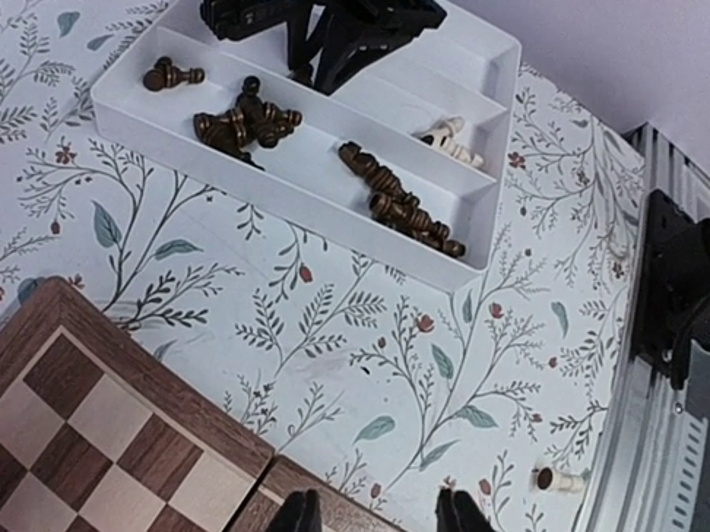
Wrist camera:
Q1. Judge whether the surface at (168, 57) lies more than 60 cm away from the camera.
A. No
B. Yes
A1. A

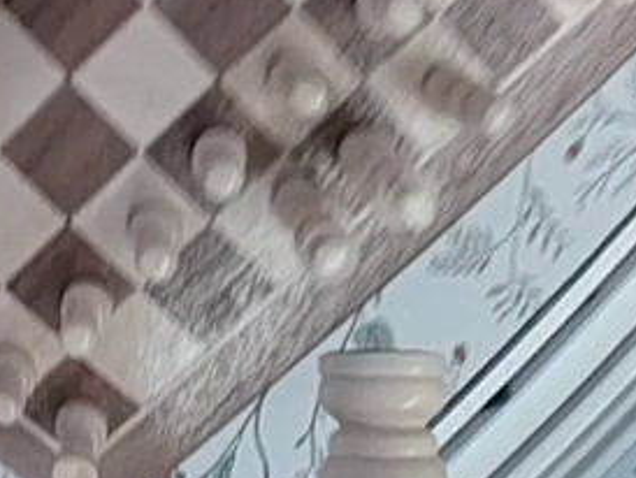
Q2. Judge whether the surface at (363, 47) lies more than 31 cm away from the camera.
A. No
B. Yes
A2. A

